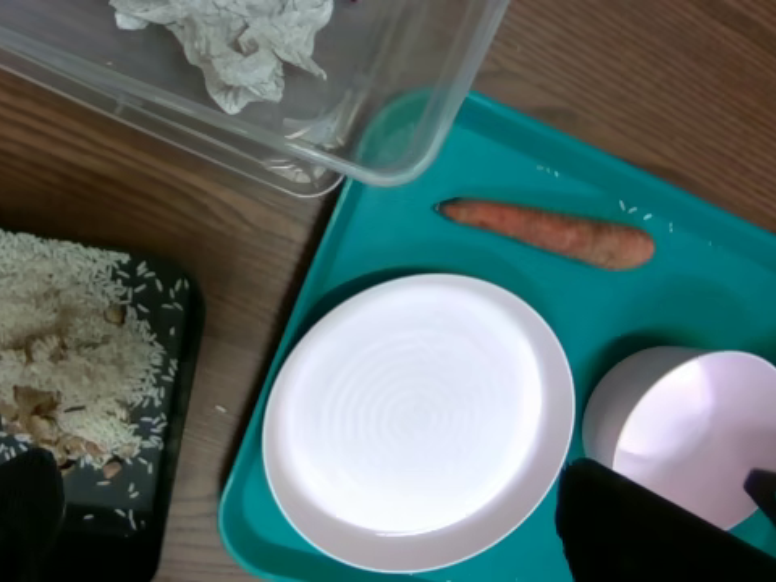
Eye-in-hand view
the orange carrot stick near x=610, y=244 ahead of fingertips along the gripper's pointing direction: 199 mm.
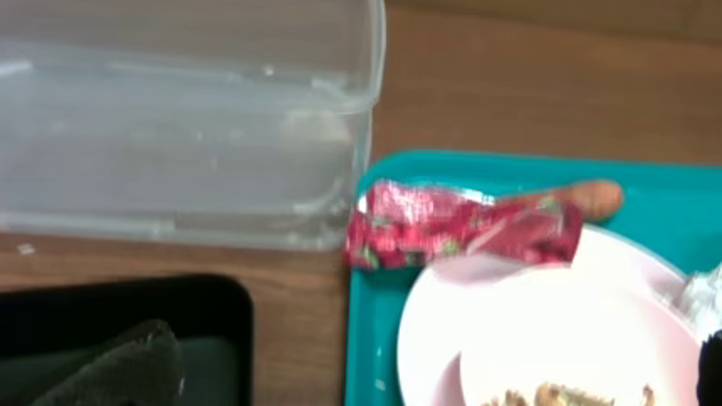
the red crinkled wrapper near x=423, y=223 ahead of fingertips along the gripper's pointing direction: 187 mm.
